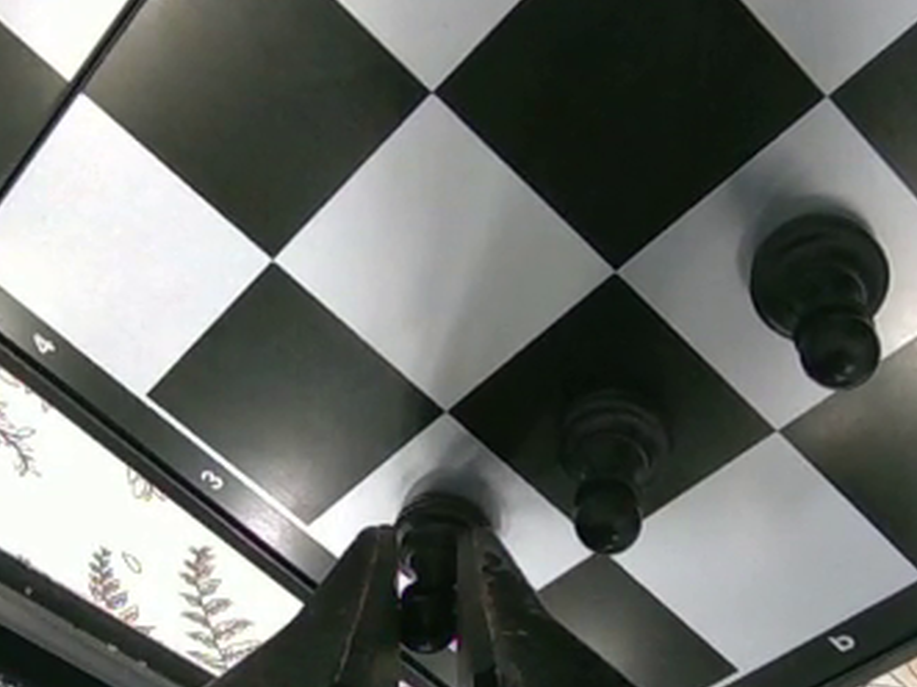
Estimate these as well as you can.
Operator: Quick one, camera's view: which side of the black pawn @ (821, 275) is farther from the gripper, right or left?
Robot: right
Operator: If the image were rotated 180 degrees, which side would the black pawn be on, left or right?
Robot: left
